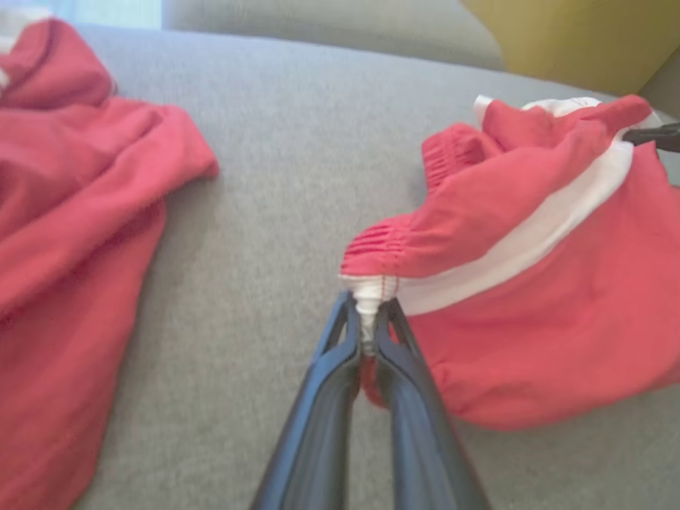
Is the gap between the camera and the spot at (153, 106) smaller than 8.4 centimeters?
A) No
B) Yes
A
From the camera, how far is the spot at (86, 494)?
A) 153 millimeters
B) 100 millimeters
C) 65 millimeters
B
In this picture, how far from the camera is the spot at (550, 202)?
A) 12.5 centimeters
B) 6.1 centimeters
A
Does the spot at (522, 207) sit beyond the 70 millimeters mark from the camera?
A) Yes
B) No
A
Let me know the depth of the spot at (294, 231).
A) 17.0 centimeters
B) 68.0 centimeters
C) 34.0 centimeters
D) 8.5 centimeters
A
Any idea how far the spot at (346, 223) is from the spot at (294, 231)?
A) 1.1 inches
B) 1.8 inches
A
